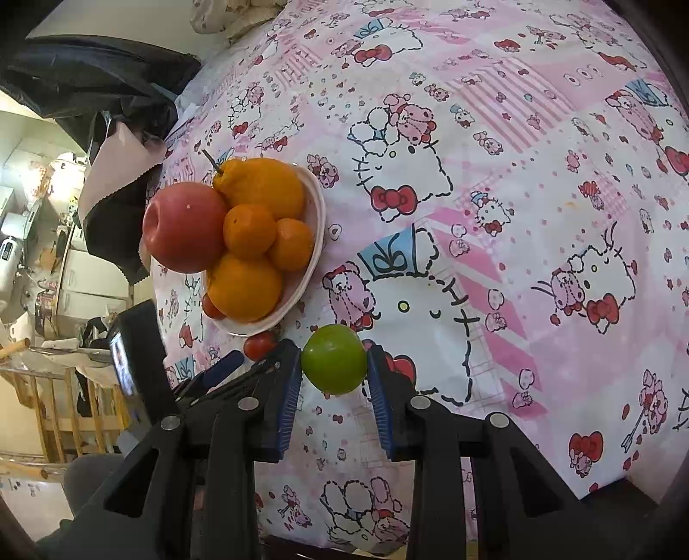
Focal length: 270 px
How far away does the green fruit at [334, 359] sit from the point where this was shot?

I'd estimate 117 mm.

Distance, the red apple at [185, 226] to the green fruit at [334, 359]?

About 154 mm apart.

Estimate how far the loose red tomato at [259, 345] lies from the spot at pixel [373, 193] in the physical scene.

Estimated: 177 mm.

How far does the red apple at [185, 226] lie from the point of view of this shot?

181 mm or so.

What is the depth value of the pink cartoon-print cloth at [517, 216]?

About 146 mm from the camera.

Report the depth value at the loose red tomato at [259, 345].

The loose red tomato at [259, 345] sits about 244 mm away.

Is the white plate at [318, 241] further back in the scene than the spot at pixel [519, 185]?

Yes.

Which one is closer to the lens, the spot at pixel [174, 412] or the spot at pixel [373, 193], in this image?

The spot at pixel [174, 412] is nearer.

